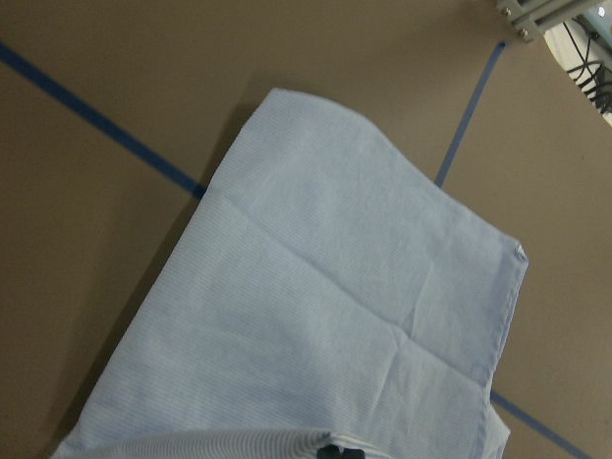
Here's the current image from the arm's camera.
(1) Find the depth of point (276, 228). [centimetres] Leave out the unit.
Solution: 34.8
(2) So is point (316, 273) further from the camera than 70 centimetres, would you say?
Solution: No.
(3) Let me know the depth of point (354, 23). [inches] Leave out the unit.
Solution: 17.4
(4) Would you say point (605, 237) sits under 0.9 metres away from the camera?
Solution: Yes.
